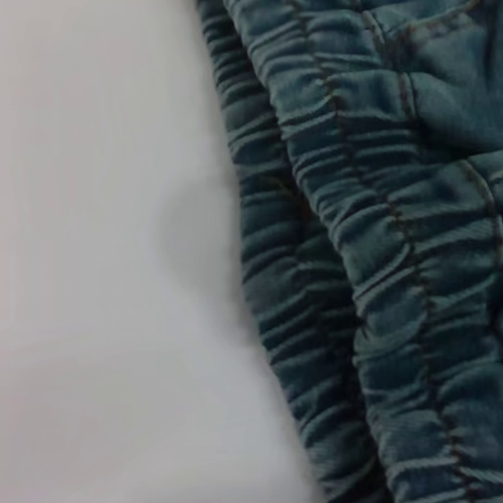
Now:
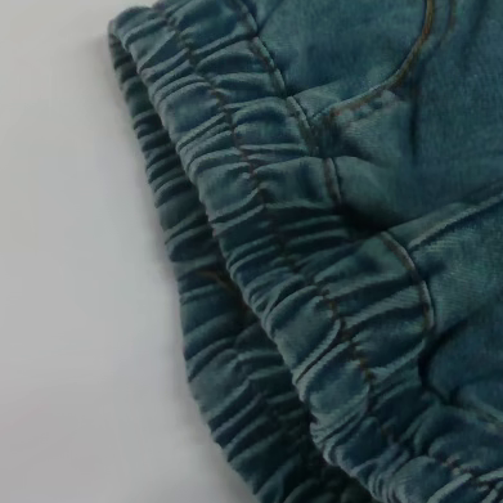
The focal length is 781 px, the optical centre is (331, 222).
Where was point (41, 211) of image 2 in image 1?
[106, 107]
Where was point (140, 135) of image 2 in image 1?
[210, 40]
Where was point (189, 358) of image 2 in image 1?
[246, 260]
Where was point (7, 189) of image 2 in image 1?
[72, 83]
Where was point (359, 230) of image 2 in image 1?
[430, 149]
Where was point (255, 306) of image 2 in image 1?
[323, 215]
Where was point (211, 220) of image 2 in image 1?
[281, 123]
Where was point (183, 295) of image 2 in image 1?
[244, 198]
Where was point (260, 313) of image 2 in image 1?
[328, 223]
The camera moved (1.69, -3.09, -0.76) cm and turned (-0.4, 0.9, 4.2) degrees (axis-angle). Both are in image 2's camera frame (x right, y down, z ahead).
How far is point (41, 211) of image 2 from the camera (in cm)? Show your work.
In image 1: (106, 107)
Lens distortion: small
Corrected for the turn = (106, 107) rotated by (0.4, -0.9, -4.2) degrees = (84, 118)
Shift in y = 118 - 211 = -93 px
Pixels from centre = 118 - 222 = -104 px
Depth = (focal length · move down - pixels from centre · move ahead) / shift = (781 · (-3.09) - (-104) · (-0.76)) / (-93) = (-2413.29 - 79.04) / (-93) = -2492.33 / (-93) = 26.8 cm
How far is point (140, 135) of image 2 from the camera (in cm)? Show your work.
In image 1: (210, 40)
Lens distortion: small
Corrected for the turn = (210, 40) rotated by (0.4, -0.9, -4.2) degrees = (184, 44)
Shift in y = 44 - 135 = -91 px
Pixels from centre = 44 - 222 = -178 px
Depth = (focal length · move down - pixels from centre · move ahead) / shift = (781 · (-3.09) - (-178) · (-0.76)) / (-91) = (-2413.29 - 135.28) / (-91) = -2548.57 / (-91) = 28.0 cm
